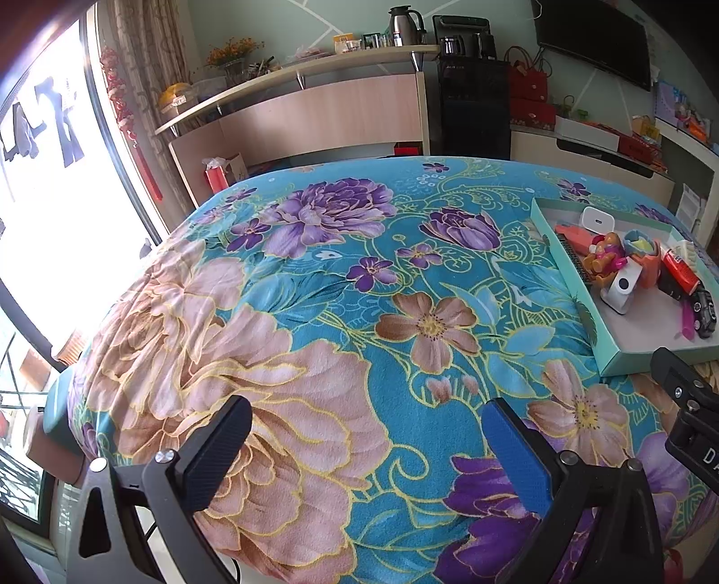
Comparing how far the spot at pixel (509, 229) and the spot at pixel (252, 98) are from the camera, the farther is the spot at pixel (252, 98).
From the viewpoint of this photo, the spot at pixel (412, 232) is 29.1cm away.
Measured from the camera, the spot at pixel (360, 490) is 13.2cm away.
